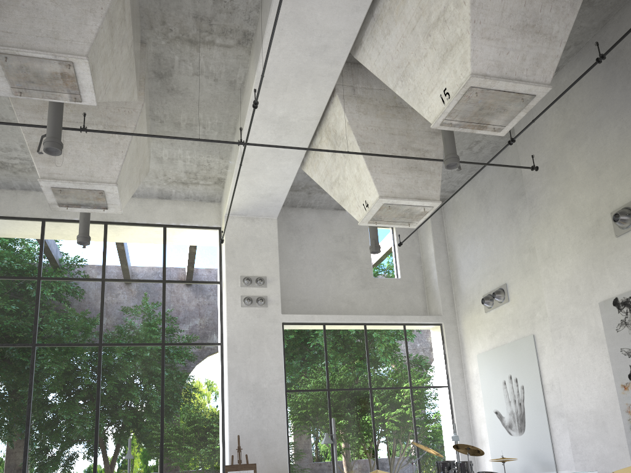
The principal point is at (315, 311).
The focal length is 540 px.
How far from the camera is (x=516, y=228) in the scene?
41.5ft

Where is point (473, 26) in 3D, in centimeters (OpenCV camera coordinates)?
(190, -343, 650)

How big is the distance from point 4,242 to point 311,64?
2557 cm

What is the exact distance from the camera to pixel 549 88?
7008 millimetres

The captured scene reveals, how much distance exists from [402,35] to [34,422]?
2263 cm

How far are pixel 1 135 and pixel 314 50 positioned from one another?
7.32 metres

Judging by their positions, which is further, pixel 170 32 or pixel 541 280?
pixel 541 280

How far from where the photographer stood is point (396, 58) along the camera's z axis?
8.01 m

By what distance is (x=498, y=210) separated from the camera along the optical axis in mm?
13345

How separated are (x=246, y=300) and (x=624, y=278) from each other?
8.28 m

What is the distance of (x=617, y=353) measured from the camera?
30.0 feet

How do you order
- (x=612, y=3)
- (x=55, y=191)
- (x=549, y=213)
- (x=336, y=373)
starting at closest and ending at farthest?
(x=55, y=191) < (x=612, y=3) < (x=549, y=213) < (x=336, y=373)

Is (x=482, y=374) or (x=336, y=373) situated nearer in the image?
(x=482, y=374)

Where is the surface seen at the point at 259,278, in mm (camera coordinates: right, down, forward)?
(-1429, -848, 13870)

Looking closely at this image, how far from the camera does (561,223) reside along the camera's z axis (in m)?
10.5

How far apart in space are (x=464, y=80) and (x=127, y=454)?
365 inches

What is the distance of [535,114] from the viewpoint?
11.3 meters

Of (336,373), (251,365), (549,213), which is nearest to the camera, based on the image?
(549,213)

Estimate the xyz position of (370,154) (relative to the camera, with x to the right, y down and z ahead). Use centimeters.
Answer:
(94, -270, 932)

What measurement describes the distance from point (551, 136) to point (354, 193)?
422 cm

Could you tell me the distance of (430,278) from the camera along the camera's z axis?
15.8m

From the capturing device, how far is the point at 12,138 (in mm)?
11701

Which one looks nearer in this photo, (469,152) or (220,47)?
(220,47)
